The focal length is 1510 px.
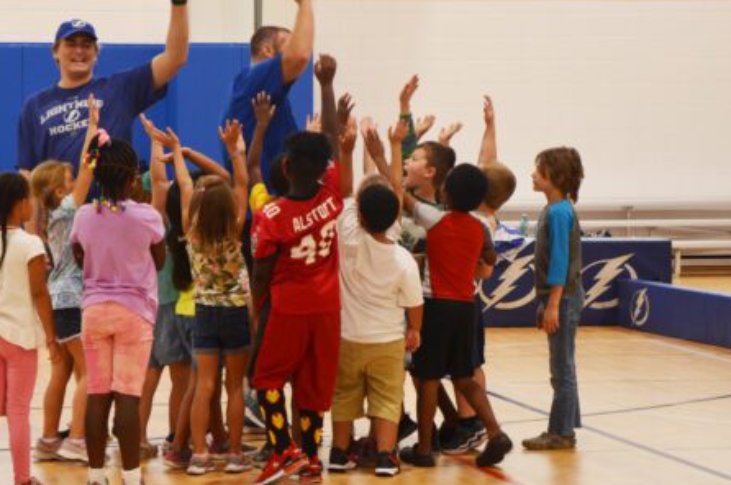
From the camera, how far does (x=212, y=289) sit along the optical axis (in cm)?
725

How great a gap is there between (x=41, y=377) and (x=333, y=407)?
13.8 feet

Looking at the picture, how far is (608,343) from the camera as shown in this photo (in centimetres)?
1307

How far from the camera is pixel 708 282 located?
18503mm

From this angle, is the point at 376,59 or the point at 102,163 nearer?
the point at 102,163

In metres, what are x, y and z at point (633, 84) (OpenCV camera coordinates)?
(3.54, -2.09, 20.26)

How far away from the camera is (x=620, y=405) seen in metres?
9.80

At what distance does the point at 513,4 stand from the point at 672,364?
9.03 m

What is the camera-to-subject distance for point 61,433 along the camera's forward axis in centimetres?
809

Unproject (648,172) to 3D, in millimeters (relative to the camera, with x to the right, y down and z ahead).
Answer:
(3744, -926, 20361)

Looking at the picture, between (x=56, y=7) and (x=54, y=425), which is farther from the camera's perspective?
(x=56, y=7)

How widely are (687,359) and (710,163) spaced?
29.1ft

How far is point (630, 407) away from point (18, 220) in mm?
4676

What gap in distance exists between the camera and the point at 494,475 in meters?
7.46

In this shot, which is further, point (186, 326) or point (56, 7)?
point (56, 7)

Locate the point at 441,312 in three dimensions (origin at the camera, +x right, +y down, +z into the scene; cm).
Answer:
(38, 35, 762)

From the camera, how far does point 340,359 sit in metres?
7.36

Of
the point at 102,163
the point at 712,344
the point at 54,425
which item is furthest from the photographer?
the point at 712,344

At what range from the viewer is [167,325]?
772 cm

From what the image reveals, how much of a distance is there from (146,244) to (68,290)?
40.8 inches

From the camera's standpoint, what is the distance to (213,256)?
7.21m

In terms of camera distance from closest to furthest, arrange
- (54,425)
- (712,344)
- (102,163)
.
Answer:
(102,163), (54,425), (712,344)

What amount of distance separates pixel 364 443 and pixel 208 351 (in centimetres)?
104
